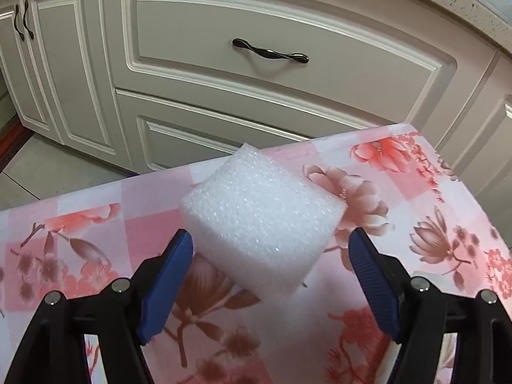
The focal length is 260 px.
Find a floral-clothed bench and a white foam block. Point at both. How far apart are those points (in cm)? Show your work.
Floral-clothed bench: pixel (419, 193), depth: about 22.6 cm
White foam block: pixel (260, 223), depth: about 10.9 cm
Gap across the image: about 15.1 cm
Depth gap = 22.6 - 10.9 = 11.7 cm
Distance = sqrt(gap across the image^2 + depth gap^2) = sqrt(15.1^2 + 11.7^2) = 19.1 cm
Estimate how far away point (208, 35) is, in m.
0.403
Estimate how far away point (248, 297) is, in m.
0.141
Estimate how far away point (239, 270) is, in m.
0.121
